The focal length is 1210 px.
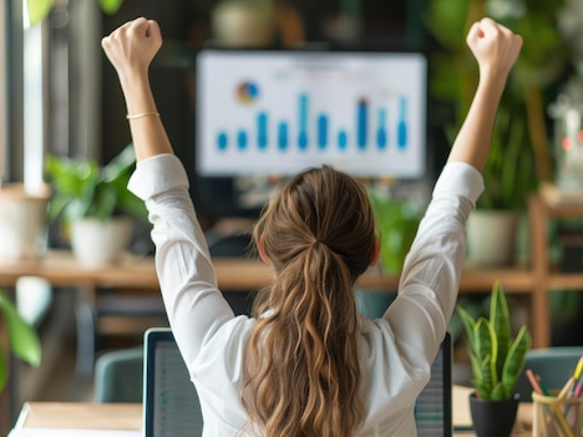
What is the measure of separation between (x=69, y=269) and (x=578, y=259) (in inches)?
64.6

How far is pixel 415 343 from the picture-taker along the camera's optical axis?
5.03ft

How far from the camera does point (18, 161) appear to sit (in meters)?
5.44

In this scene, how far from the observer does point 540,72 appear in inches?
212

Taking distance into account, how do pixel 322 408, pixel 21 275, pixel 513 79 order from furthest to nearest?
pixel 513 79
pixel 21 275
pixel 322 408

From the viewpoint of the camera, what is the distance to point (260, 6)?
6.19 metres

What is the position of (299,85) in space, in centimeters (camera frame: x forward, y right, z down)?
(415, 3, -46)

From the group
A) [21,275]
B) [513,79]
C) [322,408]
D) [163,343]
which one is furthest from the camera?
[513,79]

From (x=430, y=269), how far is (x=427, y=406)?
15.7 inches

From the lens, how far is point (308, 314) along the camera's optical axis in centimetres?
150

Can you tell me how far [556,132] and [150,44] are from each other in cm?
398

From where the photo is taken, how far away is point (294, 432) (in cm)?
151

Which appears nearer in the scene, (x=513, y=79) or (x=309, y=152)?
(x=309, y=152)

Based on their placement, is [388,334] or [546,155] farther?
[546,155]

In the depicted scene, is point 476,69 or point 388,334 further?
point 476,69

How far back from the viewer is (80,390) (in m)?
5.45

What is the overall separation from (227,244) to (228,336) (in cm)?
263

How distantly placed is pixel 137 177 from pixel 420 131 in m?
2.61

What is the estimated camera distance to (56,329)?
20.2 ft

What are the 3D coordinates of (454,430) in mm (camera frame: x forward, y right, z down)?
(2214, 299, 389)

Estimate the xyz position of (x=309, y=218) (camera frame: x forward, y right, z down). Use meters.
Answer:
(1.53, 0.02, 0.00)

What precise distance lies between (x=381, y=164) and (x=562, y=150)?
0.62 m

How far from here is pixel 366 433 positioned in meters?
1.54
